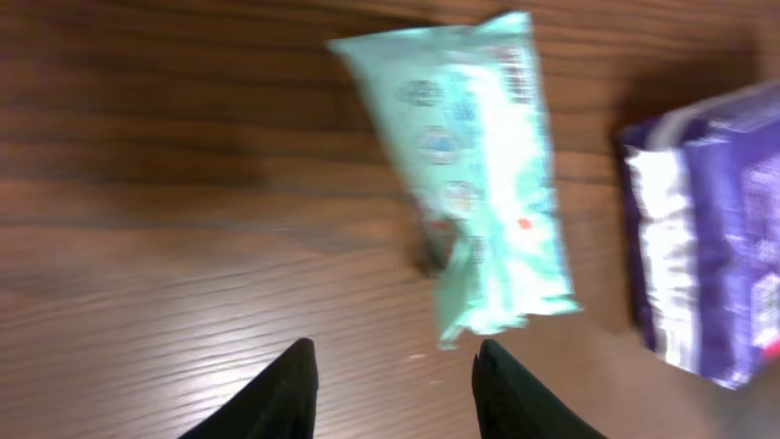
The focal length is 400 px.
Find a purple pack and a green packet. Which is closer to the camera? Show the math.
Purple pack: pixel (702, 151), depth ~ 16.4 cm
Green packet: pixel (451, 87), depth ~ 13.0 cm
Compare the depths: 13.0 < 16.4
Closer: green packet
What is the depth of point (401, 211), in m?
0.162
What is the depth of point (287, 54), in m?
0.135
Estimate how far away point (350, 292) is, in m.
0.159
